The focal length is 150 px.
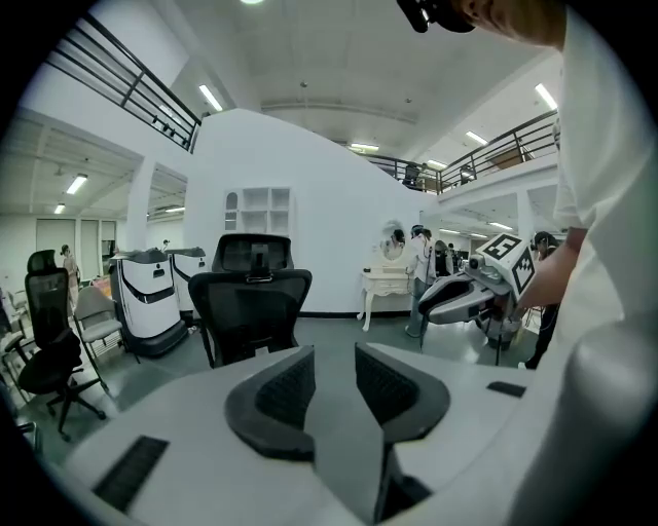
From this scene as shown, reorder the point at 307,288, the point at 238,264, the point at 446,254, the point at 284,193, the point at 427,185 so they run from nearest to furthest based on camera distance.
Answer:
the point at 238,264 < the point at 307,288 < the point at 446,254 < the point at 284,193 < the point at 427,185

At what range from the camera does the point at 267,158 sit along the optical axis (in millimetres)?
2024

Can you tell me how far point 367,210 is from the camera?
88.13 inches

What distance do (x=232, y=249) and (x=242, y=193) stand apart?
1.855 m

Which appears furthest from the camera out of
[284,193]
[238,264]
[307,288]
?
[284,193]

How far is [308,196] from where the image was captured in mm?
2147

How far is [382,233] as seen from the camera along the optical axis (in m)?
2.297

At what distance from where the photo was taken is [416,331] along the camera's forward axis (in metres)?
1.805

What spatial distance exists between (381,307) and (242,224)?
2494 mm

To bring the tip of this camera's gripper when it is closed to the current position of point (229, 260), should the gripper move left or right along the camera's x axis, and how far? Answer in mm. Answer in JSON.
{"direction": "left", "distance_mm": 400}

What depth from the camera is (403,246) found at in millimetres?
2344

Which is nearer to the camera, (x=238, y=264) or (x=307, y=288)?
(x=238, y=264)

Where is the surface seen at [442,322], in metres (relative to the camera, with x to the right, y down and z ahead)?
(0.160, 0.087, 0.187)

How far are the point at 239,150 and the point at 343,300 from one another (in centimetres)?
296.3

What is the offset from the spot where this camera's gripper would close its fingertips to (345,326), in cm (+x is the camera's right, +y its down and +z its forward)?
(19.8, 87.4, 201.6)

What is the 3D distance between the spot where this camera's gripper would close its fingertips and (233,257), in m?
0.577

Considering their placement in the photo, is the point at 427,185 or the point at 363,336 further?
the point at 427,185

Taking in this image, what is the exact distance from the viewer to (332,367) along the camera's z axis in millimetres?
1305

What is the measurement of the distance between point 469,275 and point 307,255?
2099mm

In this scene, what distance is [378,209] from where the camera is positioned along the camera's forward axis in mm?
2252

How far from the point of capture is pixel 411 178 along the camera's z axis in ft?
13.079

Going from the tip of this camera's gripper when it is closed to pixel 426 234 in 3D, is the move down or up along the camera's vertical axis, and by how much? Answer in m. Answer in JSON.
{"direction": "up", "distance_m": 0.398}

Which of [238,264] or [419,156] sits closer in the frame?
[238,264]

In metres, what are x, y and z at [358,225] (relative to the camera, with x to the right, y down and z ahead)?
(0.397, -0.545, 2.252)

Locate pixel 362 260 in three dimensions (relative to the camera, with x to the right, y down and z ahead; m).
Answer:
(0.466, -0.023, 2.314)

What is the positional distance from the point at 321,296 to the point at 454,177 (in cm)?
534.3

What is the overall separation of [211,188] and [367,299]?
2943 millimetres
